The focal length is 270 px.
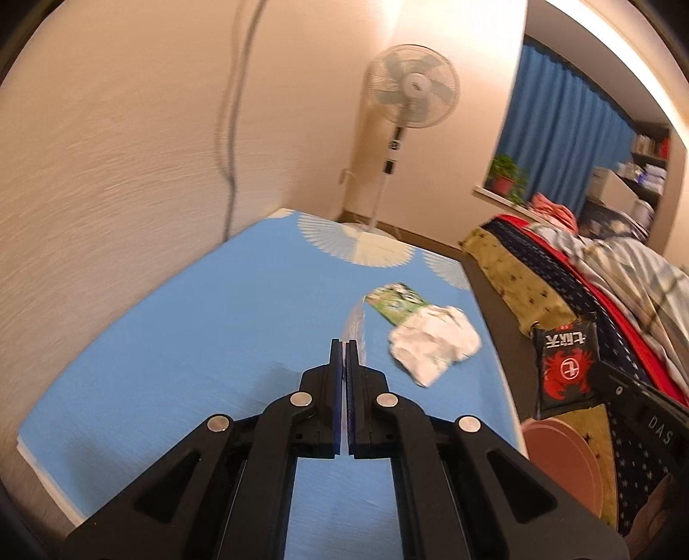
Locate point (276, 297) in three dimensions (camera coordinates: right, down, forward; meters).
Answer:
(-0.090, 0.020, 0.342)

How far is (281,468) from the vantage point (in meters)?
0.048

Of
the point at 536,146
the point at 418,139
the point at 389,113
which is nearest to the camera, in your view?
the point at 389,113

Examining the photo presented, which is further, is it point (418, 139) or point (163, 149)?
point (418, 139)

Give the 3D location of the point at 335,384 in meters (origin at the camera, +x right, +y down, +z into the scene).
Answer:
(-0.003, 0.036, 0.088)

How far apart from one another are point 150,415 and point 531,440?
503 mm

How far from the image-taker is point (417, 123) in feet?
3.584

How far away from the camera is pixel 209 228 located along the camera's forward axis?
35.8cm

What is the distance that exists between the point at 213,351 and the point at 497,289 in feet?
2.820

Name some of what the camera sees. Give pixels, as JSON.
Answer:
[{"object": "clear plastic packet", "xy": [355, 323]}]

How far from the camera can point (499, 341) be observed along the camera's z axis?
0.694 meters

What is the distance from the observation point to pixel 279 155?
1.645 ft

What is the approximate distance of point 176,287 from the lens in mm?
287

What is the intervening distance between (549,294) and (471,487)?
67.6 cm

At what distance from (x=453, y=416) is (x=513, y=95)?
245.7cm

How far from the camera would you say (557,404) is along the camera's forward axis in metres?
0.125

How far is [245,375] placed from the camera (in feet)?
0.748

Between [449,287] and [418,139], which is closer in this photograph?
[449,287]
